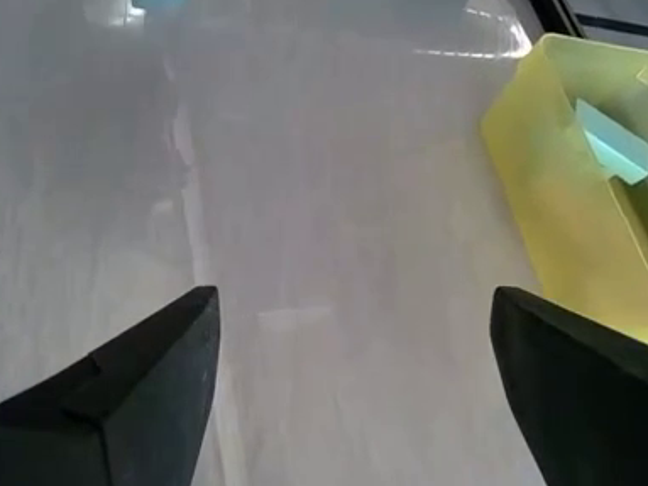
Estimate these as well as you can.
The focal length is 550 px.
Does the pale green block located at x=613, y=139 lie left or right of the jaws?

Right.

